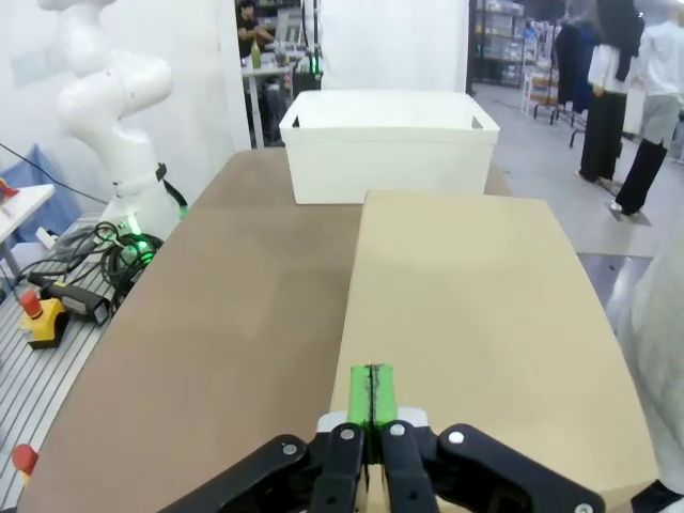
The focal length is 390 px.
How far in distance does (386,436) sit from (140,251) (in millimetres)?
759

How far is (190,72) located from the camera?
1.56 meters

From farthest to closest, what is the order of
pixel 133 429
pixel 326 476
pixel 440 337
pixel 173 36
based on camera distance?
pixel 173 36 → pixel 133 429 → pixel 440 337 → pixel 326 476

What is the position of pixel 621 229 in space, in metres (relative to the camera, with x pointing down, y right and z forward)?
(-0.264, 1.966, 2.197)

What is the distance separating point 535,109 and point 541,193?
259.1 centimetres

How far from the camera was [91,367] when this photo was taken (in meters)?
0.40

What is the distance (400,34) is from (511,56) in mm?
3102

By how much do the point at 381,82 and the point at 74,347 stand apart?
2373 mm

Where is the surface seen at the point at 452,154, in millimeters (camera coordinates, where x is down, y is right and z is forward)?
(-178, 178, 579)

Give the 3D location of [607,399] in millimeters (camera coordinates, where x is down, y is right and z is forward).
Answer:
(89, 180, 206)

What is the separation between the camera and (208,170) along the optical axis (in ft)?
6.27

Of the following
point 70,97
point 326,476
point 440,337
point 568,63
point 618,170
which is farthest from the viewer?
point 568,63

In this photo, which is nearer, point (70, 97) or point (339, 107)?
point (70, 97)

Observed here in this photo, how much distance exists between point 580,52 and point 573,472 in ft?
14.45

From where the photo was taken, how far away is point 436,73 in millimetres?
2336

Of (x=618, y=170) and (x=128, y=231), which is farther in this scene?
(x=618, y=170)

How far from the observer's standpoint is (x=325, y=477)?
88mm

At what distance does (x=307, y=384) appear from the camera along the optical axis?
0.38m

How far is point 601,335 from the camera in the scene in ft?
0.82

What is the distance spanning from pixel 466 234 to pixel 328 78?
2.33 meters

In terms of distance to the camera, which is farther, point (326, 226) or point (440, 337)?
point (326, 226)

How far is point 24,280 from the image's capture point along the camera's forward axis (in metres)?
0.71

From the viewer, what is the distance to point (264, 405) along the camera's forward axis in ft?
1.18
